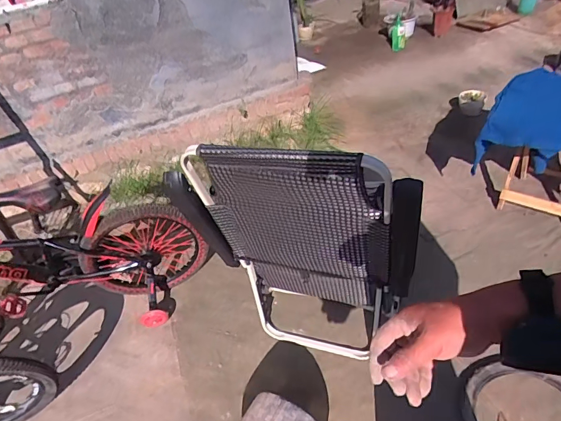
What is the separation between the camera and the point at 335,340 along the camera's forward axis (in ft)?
5.079

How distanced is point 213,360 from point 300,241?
628 mm

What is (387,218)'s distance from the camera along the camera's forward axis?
912 mm

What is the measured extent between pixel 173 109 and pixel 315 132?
0.882 metres

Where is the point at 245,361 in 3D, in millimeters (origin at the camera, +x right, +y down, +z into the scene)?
(-127, 553, 1481)

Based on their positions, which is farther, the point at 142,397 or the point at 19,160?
the point at 19,160

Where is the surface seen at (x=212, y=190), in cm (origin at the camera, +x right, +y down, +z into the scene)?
(-18.8, -5.7, 111.4)

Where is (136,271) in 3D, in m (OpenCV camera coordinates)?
(-0.569, 0.240, 1.582)

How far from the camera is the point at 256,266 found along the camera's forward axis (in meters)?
1.351

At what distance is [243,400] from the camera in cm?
134.3

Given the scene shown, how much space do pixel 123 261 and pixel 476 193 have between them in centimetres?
157.5

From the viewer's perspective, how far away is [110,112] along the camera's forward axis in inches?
90.65

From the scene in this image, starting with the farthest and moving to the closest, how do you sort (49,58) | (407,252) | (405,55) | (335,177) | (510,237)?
(405,55), (49,58), (510,237), (407,252), (335,177)

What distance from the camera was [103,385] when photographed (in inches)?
57.99

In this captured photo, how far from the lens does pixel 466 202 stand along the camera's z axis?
1.867 m

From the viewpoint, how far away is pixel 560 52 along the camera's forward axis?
233.0 centimetres

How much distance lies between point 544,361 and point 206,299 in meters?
1.485

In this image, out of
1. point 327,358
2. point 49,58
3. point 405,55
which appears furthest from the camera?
point 405,55

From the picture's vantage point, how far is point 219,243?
1251 millimetres

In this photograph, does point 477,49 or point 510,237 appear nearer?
point 510,237

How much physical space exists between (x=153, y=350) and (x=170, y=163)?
53.08 inches

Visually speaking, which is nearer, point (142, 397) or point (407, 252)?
point (407, 252)

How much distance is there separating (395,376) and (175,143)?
229.2cm
